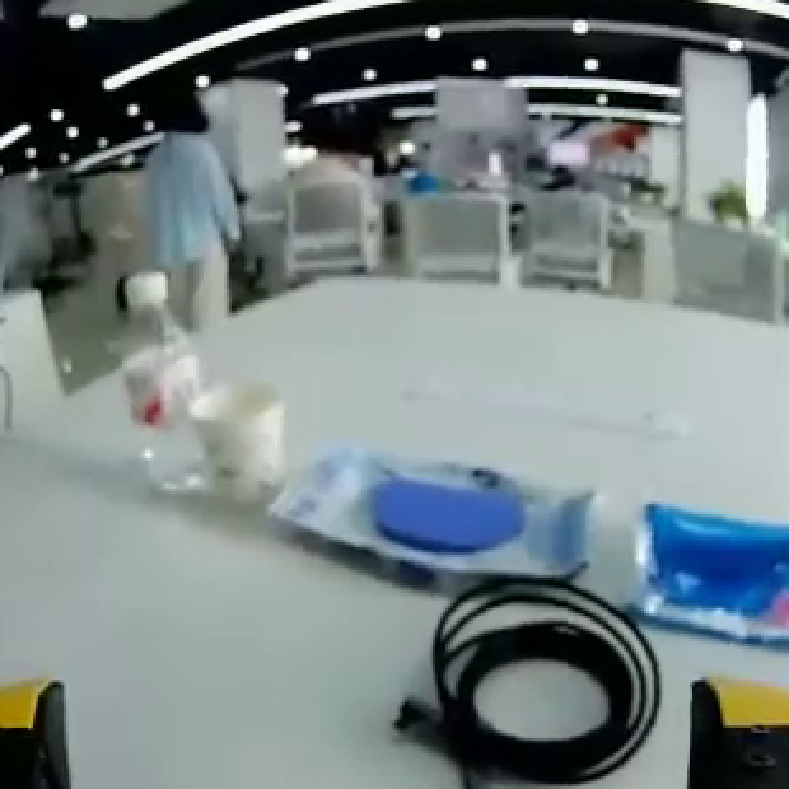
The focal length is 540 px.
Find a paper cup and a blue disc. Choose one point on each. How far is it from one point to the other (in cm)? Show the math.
Paper cup: at (253, 449), depth: about 37.5 cm
Blue disc: at (423, 515), depth: about 36.3 cm
Offset in the image plane: about 12.7 cm
Depth offset = 37.5 - 36.3 = 1.2 cm
Straight-line distance = sqrt(offset in the image plane^2 + depth offset^2) = sqrt(12.7^2 + 1.2^2) = 12.8 cm
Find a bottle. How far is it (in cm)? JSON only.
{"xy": [164, 362], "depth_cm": 38.2}
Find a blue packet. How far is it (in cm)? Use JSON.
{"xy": [734, 579], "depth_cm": 27.3}
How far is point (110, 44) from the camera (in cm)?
318.9
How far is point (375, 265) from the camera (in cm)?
299.0
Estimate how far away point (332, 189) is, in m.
2.633
